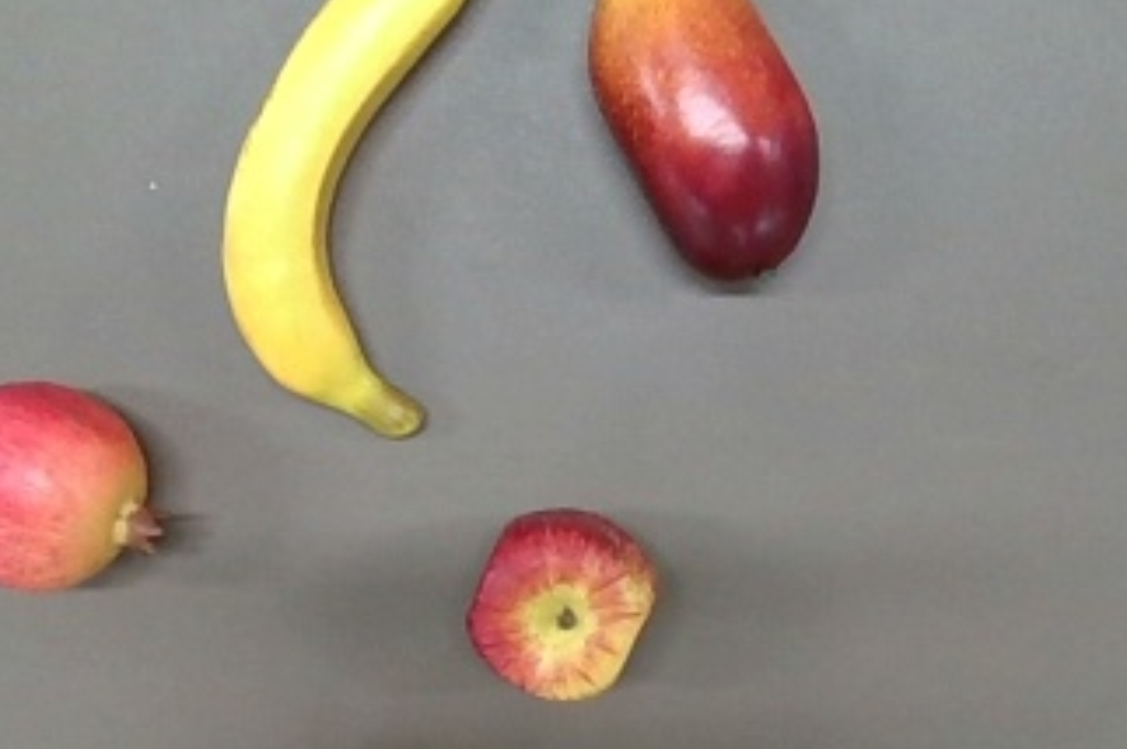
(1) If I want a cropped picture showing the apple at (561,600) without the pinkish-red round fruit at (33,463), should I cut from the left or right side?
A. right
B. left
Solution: B
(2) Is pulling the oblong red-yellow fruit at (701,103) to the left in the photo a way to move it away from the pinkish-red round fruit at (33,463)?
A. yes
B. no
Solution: B
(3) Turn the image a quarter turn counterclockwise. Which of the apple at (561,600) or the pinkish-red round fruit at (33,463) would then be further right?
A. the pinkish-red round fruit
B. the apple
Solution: B
